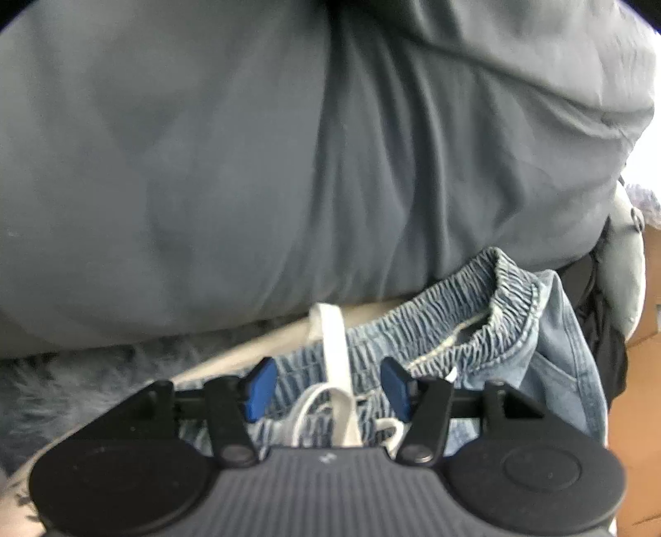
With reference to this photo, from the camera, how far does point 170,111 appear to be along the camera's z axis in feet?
0.216

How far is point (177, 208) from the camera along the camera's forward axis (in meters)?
0.086

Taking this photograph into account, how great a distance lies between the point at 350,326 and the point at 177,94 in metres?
0.188

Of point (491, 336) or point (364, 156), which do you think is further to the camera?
point (491, 336)

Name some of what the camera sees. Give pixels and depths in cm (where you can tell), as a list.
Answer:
- big grey bedding mound (248,165): 9.2 cm
- white drawstring (337,351)

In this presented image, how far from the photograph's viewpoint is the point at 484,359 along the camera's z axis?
8.17 inches

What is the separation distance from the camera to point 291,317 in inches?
7.88

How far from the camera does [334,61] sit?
87mm

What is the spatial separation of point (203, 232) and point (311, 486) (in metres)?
0.086

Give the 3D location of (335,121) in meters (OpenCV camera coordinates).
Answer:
(0.002, -0.062, 0.100)

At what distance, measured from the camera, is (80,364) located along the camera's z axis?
135mm

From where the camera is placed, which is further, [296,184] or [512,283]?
[512,283]

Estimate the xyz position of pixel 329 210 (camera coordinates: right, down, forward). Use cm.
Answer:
(0.0, -3.3, 12.4)

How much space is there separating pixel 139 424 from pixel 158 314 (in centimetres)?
6.4

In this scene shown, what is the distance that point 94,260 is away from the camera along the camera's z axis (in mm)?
79

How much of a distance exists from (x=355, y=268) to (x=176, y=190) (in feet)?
0.347

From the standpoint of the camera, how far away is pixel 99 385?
0.451 ft

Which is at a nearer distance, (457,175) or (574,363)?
(457,175)
